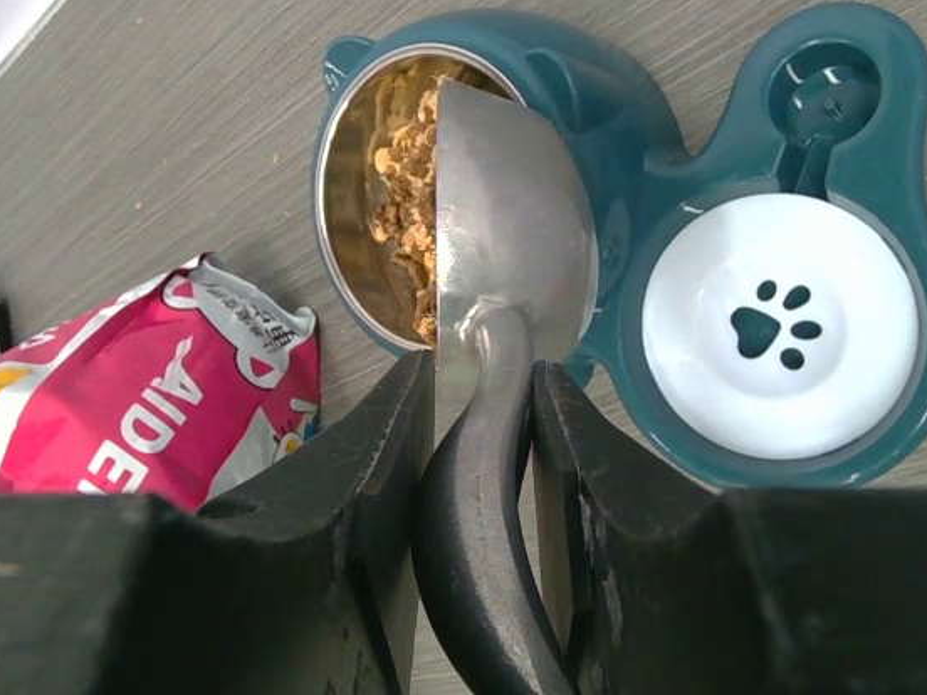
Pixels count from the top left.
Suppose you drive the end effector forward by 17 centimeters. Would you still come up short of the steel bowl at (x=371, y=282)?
no
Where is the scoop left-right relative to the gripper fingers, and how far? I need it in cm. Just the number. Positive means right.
0.8
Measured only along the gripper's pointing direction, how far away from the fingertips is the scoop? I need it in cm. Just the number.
3.2
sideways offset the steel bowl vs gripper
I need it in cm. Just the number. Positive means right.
-4.9
